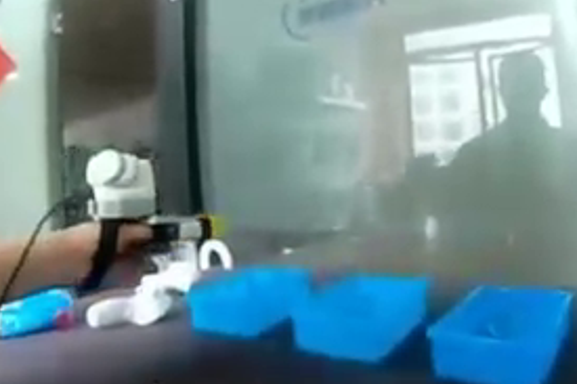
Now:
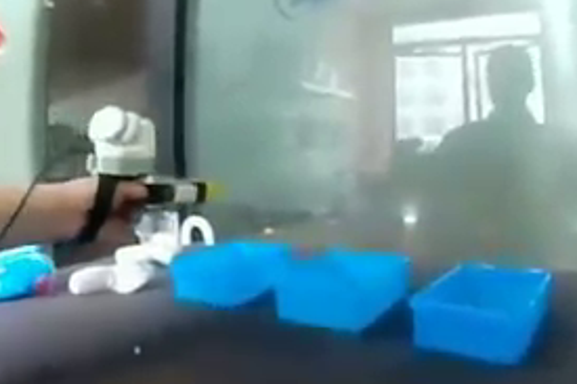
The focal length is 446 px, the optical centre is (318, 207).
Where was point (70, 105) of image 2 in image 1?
[84, 128]
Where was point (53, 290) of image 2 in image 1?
[72, 322]
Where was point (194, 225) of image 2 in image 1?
[211, 249]
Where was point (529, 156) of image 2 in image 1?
[548, 165]
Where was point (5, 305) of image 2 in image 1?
[23, 339]
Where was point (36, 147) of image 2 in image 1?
[52, 173]
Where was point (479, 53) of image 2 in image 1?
[492, 57]
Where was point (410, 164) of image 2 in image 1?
[427, 176]
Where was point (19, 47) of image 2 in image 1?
[31, 73]
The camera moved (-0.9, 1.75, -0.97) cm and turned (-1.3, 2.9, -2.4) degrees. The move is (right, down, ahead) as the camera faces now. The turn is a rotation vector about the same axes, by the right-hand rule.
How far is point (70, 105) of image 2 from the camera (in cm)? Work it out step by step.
Same point in image 1: (84, 128)
Lens distortion: too large to triangulate
Estimated depth: about 148.3 cm
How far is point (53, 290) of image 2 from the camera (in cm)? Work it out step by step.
Same point in image 1: (72, 322)
Lens distortion: too large to triangulate
Estimated depth: about 59.1 cm
